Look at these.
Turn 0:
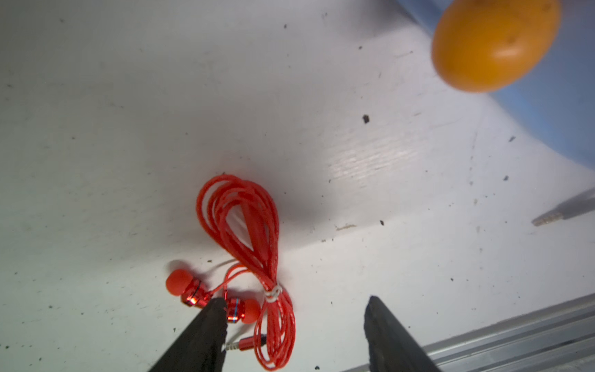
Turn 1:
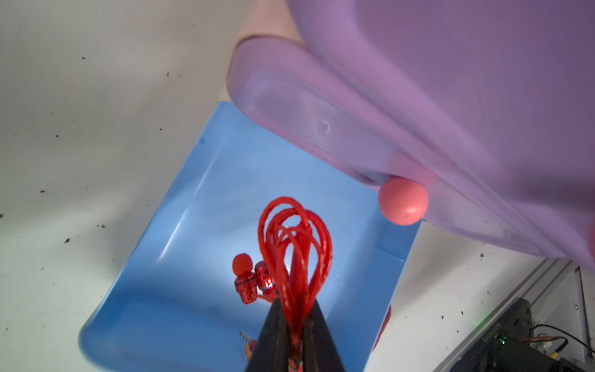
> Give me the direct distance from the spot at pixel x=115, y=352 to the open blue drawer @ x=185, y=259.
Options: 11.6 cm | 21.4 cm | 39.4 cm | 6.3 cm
6.3 cm
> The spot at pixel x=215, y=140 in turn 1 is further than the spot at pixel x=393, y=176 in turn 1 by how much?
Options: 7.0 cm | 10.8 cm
7.0 cm
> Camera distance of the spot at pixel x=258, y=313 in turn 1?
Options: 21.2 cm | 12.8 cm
21.2 cm
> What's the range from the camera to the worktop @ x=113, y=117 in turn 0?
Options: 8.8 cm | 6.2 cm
8.8 cm
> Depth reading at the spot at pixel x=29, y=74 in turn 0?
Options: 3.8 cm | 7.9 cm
7.9 cm
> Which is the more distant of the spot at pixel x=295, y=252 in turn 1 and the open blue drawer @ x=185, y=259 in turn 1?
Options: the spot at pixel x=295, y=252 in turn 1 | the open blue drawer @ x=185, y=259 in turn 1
the open blue drawer @ x=185, y=259 in turn 1
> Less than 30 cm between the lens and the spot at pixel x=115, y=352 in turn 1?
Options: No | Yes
Yes
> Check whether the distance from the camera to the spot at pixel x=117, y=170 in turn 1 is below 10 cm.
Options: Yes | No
No
